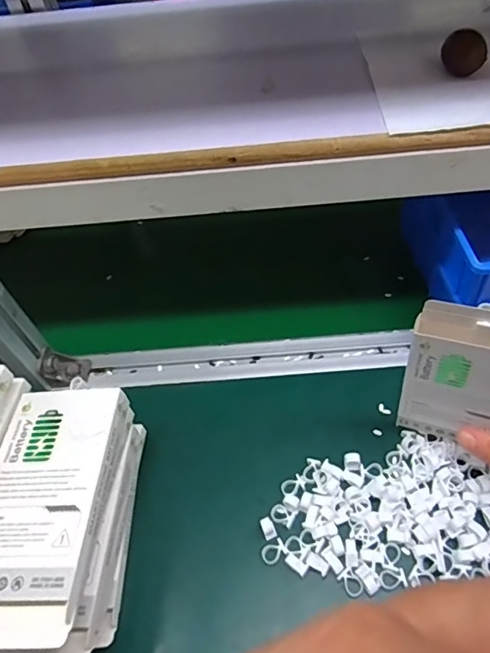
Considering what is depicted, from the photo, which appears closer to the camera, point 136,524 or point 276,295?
point 136,524

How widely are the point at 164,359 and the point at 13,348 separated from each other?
0.448ft

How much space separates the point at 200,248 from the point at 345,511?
40.4cm

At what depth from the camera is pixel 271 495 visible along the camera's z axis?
0.41 m

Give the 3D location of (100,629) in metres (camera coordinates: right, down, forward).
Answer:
(-0.096, 0.204, 0.373)

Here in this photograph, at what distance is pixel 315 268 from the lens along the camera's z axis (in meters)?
0.66

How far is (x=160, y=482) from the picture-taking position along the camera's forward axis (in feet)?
1.43

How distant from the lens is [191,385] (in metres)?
0.49

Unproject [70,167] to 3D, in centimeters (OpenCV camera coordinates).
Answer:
(-12.0, -11.0, 34.5)

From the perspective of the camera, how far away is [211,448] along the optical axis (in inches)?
17.47

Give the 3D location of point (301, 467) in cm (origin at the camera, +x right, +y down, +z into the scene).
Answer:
(4.8, 11.4, 42.4)

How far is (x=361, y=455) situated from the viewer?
421 millimetres

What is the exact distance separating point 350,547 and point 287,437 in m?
0.10

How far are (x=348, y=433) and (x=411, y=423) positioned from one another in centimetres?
5.7

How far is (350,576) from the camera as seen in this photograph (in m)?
0.37

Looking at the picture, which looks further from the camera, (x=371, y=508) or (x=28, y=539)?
(x=371, y=508)

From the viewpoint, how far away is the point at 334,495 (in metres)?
0.40

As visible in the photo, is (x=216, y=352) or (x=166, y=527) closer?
(x=166, y=527)

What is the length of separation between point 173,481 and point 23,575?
5.30 inches

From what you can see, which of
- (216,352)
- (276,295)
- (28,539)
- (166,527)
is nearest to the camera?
(28,539)

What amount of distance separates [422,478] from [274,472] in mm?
118

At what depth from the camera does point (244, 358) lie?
0.51 metres

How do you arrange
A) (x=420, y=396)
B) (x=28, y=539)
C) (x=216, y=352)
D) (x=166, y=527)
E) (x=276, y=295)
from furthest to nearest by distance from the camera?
(x=276, y=295)
(x=216, y=352)
(x=166, y=527)
(x=420, y=396)
(x=28, y=539)
